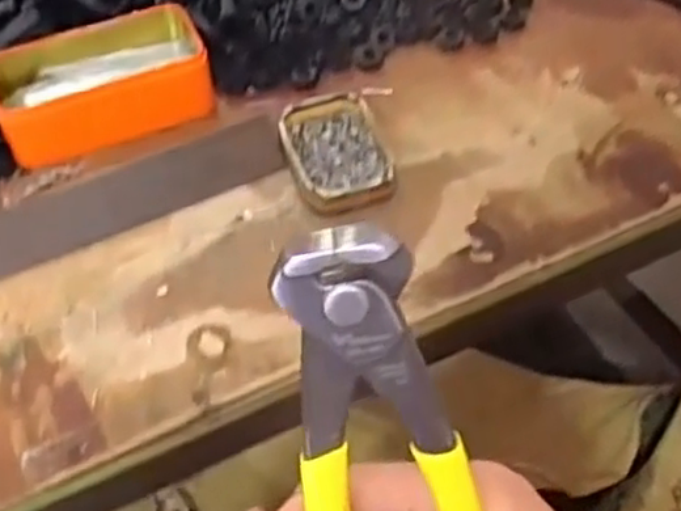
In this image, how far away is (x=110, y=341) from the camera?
1.636 feet

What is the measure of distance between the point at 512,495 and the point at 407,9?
0.481 meters

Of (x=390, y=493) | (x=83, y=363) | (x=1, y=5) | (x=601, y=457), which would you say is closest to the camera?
(x=390, y=493)

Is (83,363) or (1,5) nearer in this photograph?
(83,363)

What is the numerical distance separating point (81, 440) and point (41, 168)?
218 mm

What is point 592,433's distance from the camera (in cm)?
100.9

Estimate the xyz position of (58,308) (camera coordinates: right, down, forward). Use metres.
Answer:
(-0.164, 0.031, 0.518)

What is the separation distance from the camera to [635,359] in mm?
1261

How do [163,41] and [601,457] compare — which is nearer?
[163,41]

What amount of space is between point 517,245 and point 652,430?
58.5 cm

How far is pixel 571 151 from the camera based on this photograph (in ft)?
1.895

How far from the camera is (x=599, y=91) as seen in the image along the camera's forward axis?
2.006 feet

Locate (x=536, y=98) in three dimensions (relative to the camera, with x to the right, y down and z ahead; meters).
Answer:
(0.132, -0.105, 0.613)

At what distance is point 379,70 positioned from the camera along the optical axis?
642 millimetres

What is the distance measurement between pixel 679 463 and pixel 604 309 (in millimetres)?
370

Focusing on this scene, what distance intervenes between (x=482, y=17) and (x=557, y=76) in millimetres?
76

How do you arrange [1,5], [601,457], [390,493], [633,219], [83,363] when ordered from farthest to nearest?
[601,457]
[1,5]
[633,219]
[83,363]
[390,493]

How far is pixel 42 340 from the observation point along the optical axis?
1.648 feet

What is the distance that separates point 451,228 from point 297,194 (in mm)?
97

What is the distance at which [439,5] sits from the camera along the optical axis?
664mm

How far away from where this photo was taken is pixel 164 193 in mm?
575

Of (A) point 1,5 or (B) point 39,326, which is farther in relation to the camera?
(A) point 1,5

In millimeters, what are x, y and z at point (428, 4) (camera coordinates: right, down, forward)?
(65, -184, 665)
